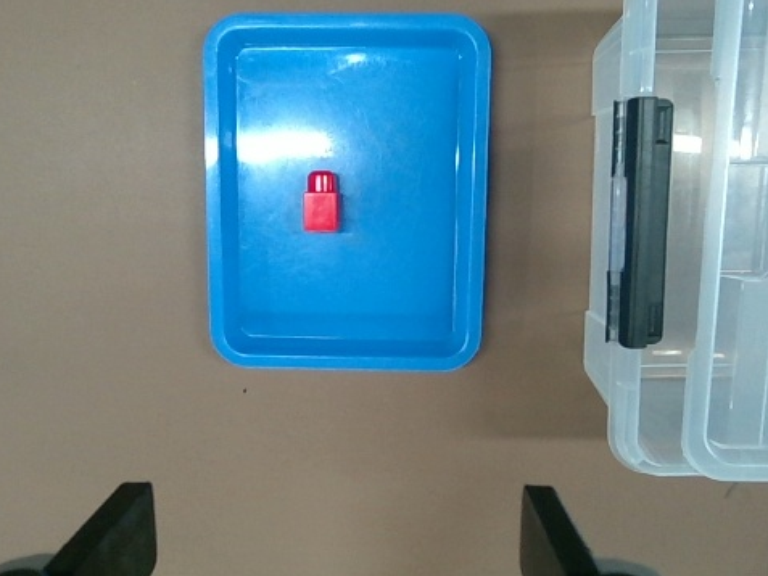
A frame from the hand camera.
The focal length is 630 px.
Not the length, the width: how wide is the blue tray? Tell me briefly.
I'd say 26.7 cm.
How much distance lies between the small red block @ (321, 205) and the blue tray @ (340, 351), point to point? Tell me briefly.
They're about 14.8 cm apart.
